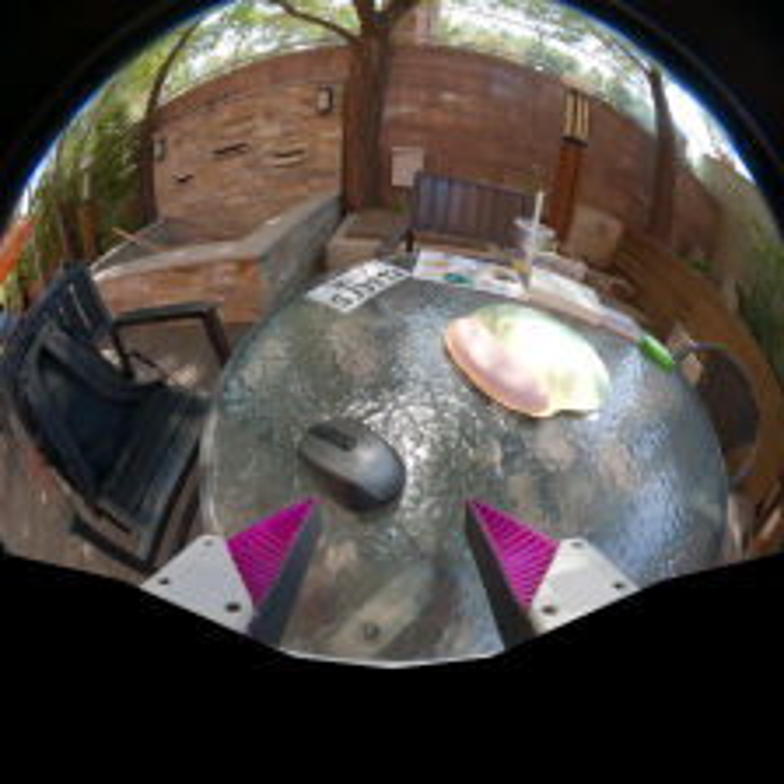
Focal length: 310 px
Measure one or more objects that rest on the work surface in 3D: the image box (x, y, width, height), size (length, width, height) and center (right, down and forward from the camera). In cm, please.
- black computer mouse: [298, 416, 108, 98], [8.7, 5.6, 3.1], [-3.3, 5.8, 23.5] cm

